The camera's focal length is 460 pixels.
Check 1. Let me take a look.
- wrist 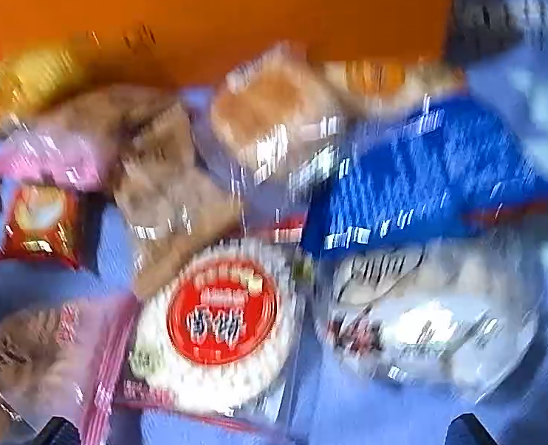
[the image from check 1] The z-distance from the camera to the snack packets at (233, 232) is 0.207 meters.
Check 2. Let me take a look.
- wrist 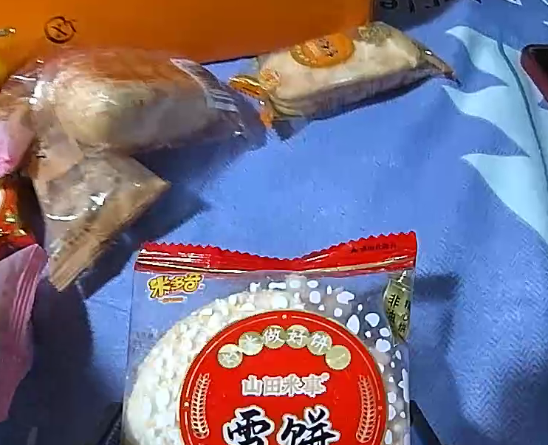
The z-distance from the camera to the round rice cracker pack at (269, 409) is 0.099 meters.
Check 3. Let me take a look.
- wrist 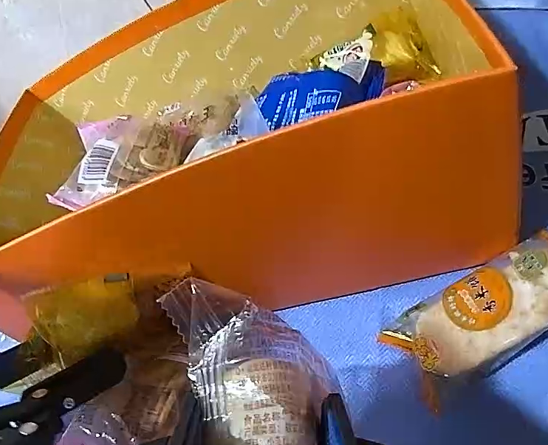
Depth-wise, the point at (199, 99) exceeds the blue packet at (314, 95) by 0.125 meters.
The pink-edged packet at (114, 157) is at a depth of 0.284 meters.
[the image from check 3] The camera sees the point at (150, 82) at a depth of 0.374 meters.
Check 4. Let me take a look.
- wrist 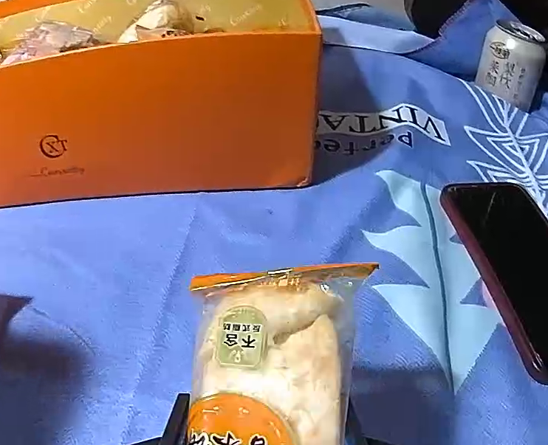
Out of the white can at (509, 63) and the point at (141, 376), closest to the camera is the point at (141, 376).
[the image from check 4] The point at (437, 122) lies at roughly 0.385 meters from the camera.
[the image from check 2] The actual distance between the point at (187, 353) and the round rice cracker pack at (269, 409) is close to 0.025 meters.
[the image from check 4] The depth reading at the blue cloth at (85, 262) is 0.274 meters.
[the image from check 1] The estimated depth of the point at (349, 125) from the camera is 0.196 meters.
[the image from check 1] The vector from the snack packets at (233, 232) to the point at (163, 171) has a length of 0.046 meters.
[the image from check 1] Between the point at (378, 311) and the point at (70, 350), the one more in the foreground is the point at (378, 311).
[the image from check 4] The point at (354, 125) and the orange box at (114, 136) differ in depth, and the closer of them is the orange box at (114, 136).
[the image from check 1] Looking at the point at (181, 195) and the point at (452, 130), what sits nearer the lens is the point at (452, 130).
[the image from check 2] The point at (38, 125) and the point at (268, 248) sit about 0.120 meters from each other.
